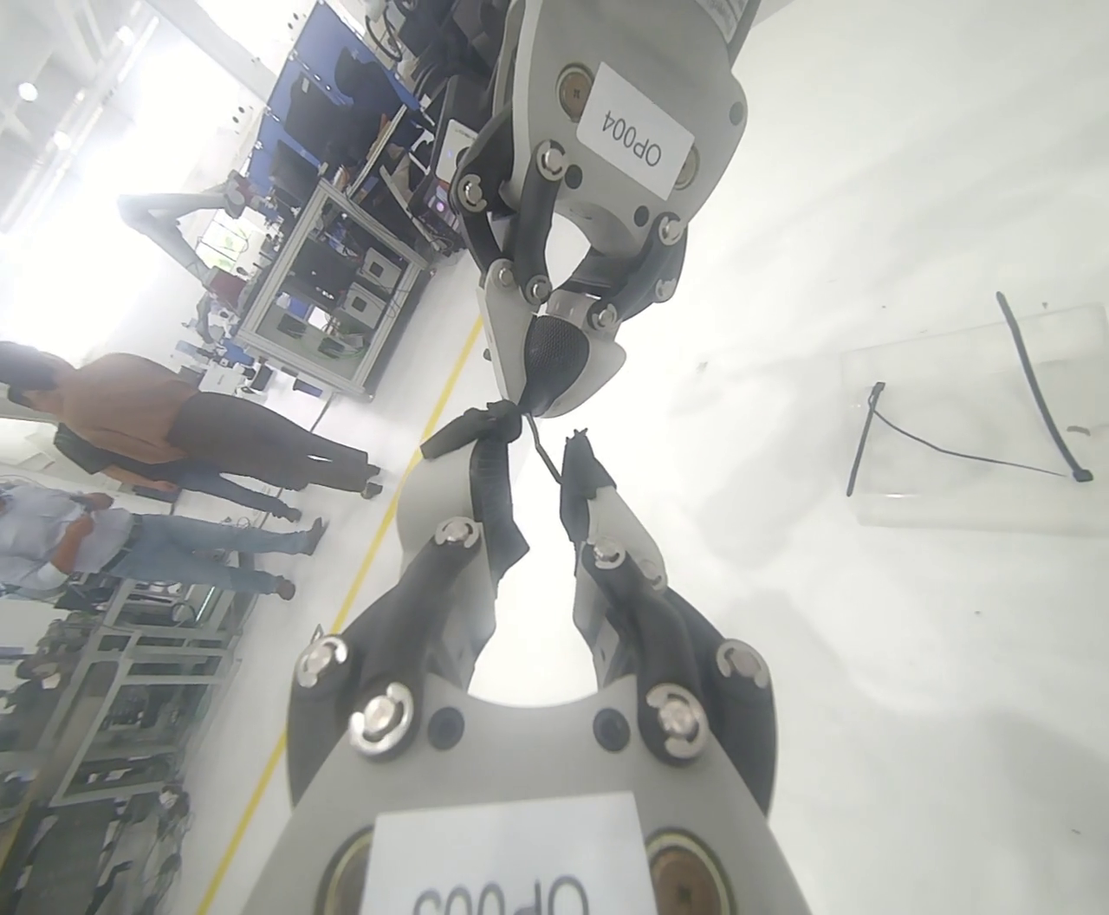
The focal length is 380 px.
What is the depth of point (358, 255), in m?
2.92
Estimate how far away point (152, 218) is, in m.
2.45
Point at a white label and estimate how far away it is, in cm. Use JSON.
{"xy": [625, 128], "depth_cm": 11.2}
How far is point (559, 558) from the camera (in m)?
0.39
